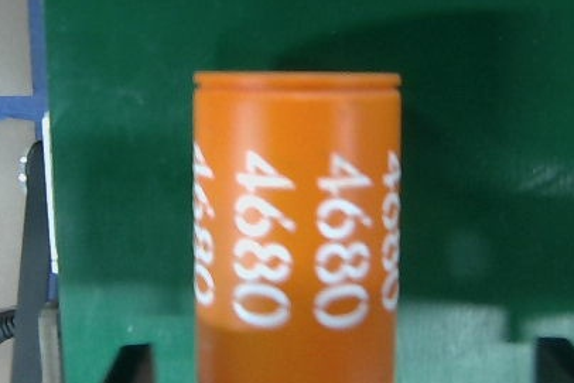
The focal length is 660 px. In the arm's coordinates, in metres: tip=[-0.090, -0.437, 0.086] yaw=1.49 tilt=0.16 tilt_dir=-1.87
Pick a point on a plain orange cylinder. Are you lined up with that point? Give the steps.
Plain orange cylinder: pixel (294, 149)
Going straight down, the gripper lands at: (339, 359)
Gap right in the image ≈ -0.005 m
Gap up in the image ≈ 0.056 m
Image right, in the arm's axes = (cos(yaw), sin(yaw)) = (cos(1.49), sin(1.49)) = (0.081, 0.997)
Image up, in the arm's axes = (-sin(yaw), cos(yaw)) = (-0.997, 0.081)
Move = gap right × image right + gap up × image up = -0.005 × (0.081, 0.997) + 0.056 × (-0.997, 0.081) = (-0.056, 0.000) m
New position = tip + move = (-0.090, -0.437) + (-0.056, 0.000) = (-0.146, -0.437) m
Distance to move = √((-0.056)² + 0.000²) = 0.056 m
Lined up (within 0.02 m)? 0.056 ≥ 0.02, so no
